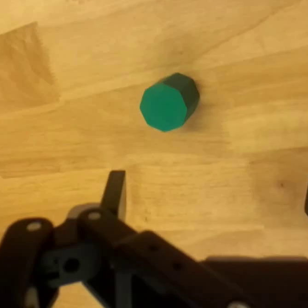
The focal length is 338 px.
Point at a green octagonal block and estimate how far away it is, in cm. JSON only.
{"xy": [163, 106], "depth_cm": 25.9}
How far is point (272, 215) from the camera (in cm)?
30.3
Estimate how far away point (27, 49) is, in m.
0.331
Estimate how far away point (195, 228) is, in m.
0.338
